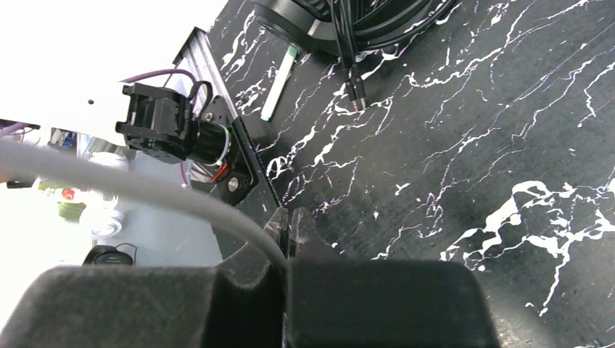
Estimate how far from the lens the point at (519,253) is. around 22.2 cm
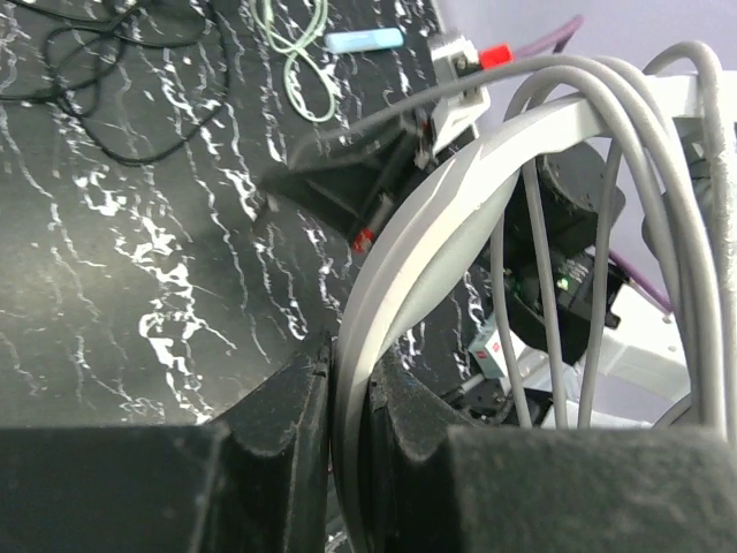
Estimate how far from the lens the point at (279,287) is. around 52.0 cm
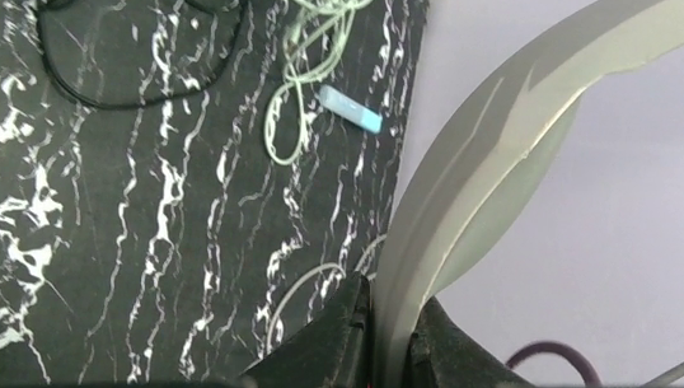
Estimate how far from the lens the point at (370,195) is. around 74.2 cm
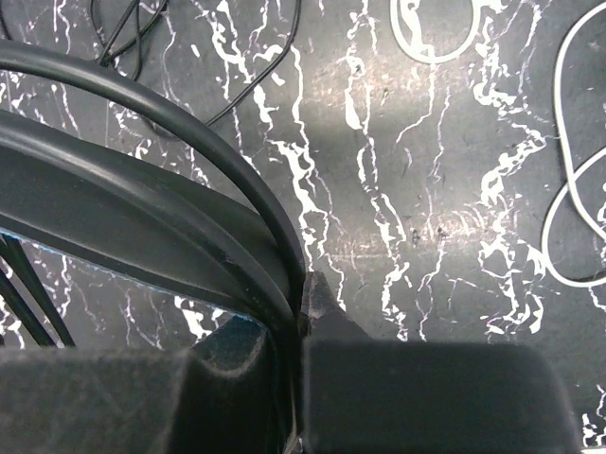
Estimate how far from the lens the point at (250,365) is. around 6.4 cm
